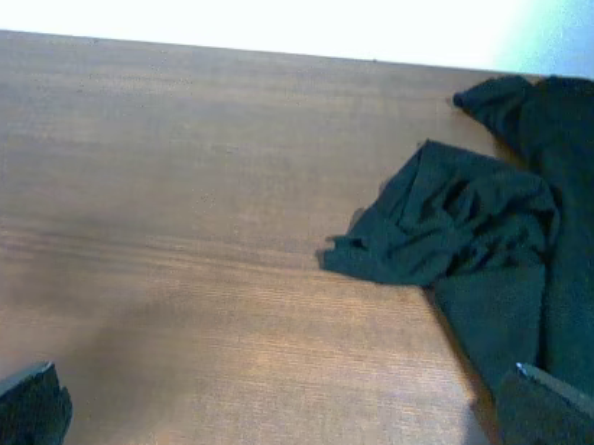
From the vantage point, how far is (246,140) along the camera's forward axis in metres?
0.552

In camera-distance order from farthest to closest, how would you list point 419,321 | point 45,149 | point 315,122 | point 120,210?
point 315,122
point 45,149
point 120,210
point 419,321

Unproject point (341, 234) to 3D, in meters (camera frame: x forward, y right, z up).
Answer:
(0.460, 0.043, -0.012)

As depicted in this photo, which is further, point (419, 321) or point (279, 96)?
point (279, 96)

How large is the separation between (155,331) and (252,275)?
9.5 centimetres

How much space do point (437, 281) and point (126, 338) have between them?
0.260 m

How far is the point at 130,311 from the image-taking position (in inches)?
15.03

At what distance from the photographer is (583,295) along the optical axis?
1.213 feet

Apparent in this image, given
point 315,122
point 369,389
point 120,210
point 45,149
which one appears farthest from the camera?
point 315,122

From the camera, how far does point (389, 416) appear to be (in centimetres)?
34.2

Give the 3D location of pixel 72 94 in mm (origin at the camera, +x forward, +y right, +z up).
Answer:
(587, -288, 164)

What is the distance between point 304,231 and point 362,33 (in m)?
0.376

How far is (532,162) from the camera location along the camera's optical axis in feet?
1.661

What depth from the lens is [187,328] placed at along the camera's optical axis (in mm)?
376

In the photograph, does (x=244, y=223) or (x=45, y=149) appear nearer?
(x=244, y=223)

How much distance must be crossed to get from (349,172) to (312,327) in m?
0.204

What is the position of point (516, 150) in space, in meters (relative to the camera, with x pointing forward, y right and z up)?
(0.569, 0.263, 0.086)

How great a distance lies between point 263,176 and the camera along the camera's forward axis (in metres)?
0.509

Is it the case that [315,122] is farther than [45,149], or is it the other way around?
[315,122]

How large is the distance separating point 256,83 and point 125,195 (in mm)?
265

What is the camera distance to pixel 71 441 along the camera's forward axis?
0.310m

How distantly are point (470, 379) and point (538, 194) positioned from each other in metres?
0.184

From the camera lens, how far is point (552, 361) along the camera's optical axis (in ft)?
1.100
